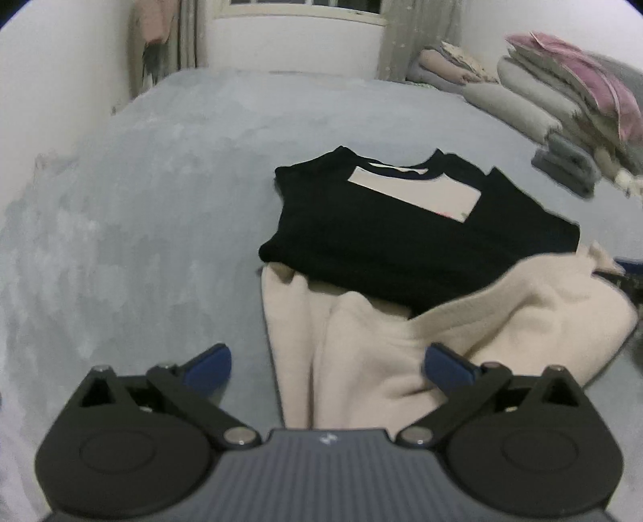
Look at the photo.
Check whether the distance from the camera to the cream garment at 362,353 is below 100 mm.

no

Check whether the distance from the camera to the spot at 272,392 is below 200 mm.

yes

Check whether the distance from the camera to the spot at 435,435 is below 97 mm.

yes

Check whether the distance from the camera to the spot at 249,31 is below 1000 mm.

no

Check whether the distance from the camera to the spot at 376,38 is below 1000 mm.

no

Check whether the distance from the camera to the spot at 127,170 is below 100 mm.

no

